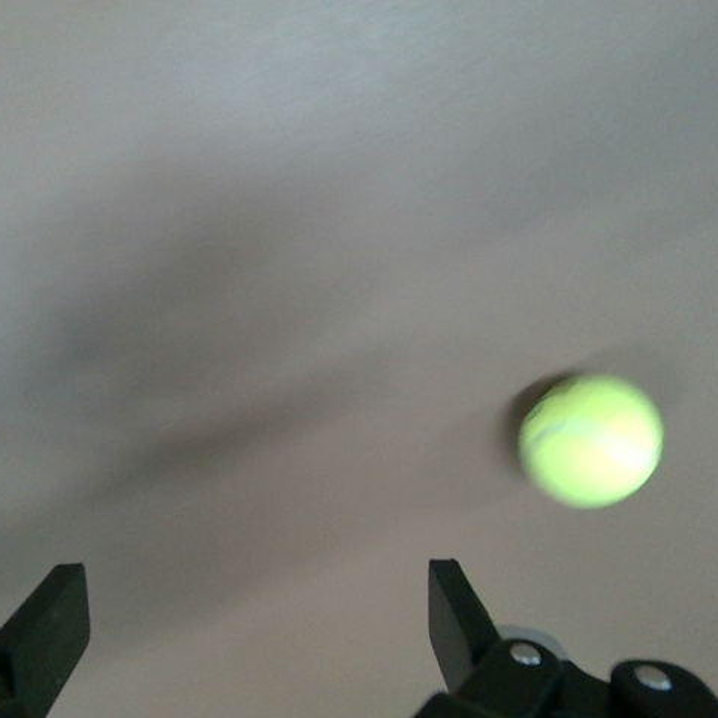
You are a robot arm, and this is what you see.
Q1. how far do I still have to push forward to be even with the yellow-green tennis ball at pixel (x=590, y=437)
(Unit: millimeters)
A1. 132 mm

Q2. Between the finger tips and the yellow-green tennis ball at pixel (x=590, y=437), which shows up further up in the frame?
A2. the yellow-green tennis ball at pixel (x=590, y=437)

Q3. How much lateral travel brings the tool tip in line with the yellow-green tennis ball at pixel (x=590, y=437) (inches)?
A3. 6.4 in right

